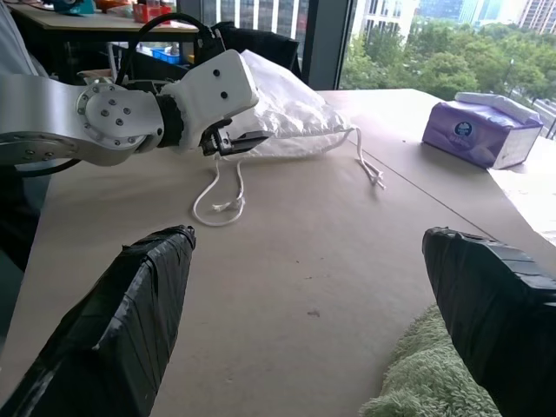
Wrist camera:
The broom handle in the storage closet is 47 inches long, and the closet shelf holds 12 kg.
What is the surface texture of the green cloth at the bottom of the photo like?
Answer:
It looks fluffy and looped, like a towel.
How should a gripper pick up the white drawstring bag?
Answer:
Gently, by its cord or gathered fabric
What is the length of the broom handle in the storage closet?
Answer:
The broom handle is 47 inches long.
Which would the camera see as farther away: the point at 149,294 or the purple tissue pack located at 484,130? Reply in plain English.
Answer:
When the point at 149,294 and the purple tissue pack located at 484,130 are compared by camera distance, the farther is the purple tissue pack located at 484,130.
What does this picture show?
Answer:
A robot arm reaches towards a white drawstring bag on a table by a window, with a purple pack, a green cloth and two black gripper fingers also in view.
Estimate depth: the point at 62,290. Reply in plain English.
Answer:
From the lens, the point at 62,290 is about 8.8 inches away.
